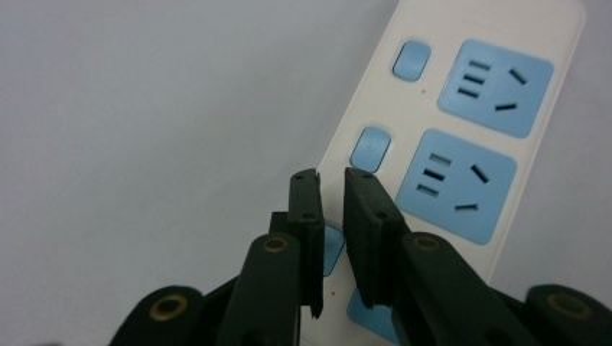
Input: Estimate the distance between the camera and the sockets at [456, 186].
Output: 11.4 cm.
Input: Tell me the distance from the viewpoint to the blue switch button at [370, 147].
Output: The depth is 12.3 cm.
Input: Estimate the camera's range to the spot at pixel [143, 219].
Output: Approximately 16.3 cm.
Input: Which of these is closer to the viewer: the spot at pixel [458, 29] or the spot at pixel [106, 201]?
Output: Pretty sure it's the spot at pixel [458, 29].
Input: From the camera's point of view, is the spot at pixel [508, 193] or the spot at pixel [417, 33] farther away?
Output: The spot at pixel [417, 33] is further away.
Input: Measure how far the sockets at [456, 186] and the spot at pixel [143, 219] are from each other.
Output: About 15.0 cm.
